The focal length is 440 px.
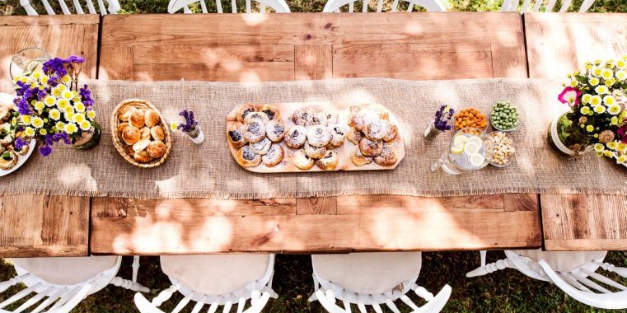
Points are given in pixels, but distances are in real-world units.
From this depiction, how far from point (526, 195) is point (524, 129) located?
29cm

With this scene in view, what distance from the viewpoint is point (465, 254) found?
289 cm

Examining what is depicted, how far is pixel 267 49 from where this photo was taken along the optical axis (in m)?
2.07

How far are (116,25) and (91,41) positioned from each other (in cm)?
14

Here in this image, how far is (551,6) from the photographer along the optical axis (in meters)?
2.47

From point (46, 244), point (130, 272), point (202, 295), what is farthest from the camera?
point (130, 272)

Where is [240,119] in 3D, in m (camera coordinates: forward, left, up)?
(1.94, 0.32, 0.16)

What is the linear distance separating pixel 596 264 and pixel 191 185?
6.74 ft

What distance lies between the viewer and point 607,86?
65.1 inches

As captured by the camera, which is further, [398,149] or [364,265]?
[364,265]

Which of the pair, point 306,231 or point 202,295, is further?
point 202,295

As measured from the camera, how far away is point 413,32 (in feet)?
6.92

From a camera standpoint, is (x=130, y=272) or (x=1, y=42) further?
(x=130, y=272)

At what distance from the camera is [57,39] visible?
202 centimetres

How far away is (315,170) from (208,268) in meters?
0.83

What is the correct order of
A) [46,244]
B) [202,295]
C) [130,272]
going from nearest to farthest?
[46,244], [202,295], [130,272]

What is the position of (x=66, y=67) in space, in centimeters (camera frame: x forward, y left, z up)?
(160, 91, 33)

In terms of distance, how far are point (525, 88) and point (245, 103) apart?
1278 mm

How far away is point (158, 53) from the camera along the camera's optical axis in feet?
6.69

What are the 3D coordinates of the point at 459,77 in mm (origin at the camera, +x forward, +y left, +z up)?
(2073, -676, 366)

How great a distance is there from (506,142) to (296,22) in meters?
1.09

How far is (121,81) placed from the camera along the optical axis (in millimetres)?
1987

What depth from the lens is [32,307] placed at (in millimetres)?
2672
